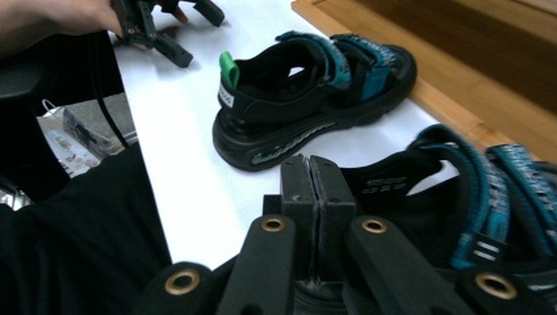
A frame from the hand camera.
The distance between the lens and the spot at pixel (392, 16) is 35.5 centimetres.
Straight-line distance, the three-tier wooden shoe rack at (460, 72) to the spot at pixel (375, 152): 13.1 centimetres.
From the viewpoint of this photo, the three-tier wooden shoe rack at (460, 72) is 27.8 centimetres away.
